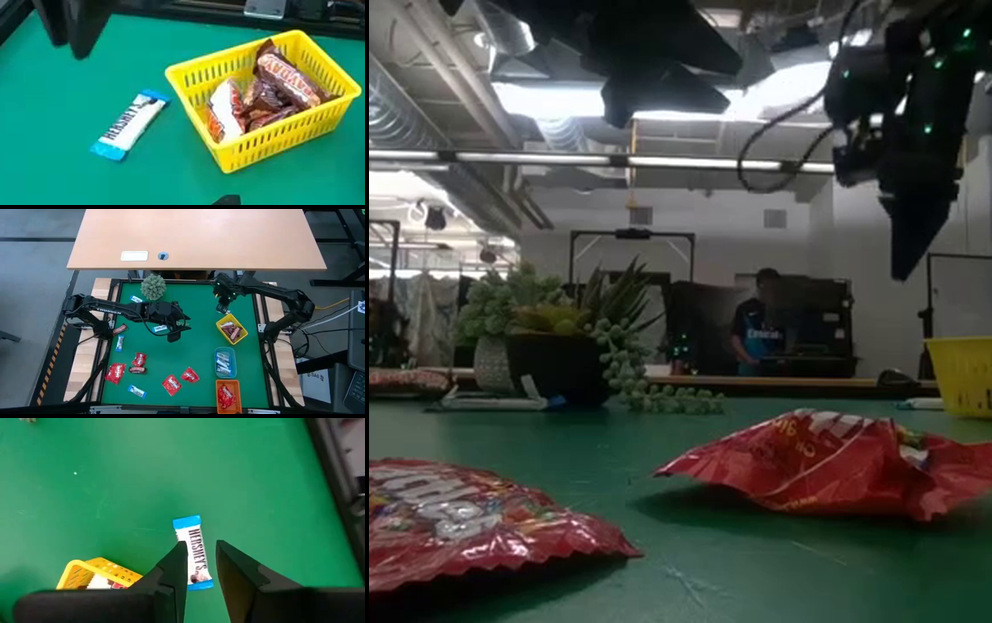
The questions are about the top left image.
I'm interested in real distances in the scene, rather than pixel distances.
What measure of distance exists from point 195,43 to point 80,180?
0.220 metres

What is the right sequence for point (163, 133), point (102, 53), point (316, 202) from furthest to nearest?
point (102, 53), point (163, 133), point (316, 202)

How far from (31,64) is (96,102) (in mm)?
103

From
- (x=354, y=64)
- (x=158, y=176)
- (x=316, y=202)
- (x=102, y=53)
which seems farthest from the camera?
(x=102, y=53)

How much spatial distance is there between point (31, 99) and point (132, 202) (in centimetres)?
17.4

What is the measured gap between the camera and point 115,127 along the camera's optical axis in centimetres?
42.5

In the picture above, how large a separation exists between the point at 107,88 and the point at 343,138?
0.254 meters

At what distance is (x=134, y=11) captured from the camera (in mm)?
572

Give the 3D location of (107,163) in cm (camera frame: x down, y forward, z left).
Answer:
(5.6, 40.2, 6.6)

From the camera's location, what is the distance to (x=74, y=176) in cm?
39.5

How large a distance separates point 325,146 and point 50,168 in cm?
25.4

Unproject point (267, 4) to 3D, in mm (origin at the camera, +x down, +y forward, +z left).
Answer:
(-126, 542, -110)

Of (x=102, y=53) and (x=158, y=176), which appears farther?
(x=102, y=53)

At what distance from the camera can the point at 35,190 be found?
1.274 ft

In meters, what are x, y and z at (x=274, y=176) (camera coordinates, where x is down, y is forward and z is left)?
(0.067, 0.370, -0.083)

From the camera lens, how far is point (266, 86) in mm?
388

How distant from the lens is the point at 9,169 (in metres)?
0.408

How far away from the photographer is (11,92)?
1.590ft

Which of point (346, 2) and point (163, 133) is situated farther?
point (346, 2)

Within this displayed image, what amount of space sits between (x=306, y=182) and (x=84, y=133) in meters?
0.218

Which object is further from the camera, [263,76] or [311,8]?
[311,8]

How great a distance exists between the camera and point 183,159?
396 mm

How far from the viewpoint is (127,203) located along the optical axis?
368 mm
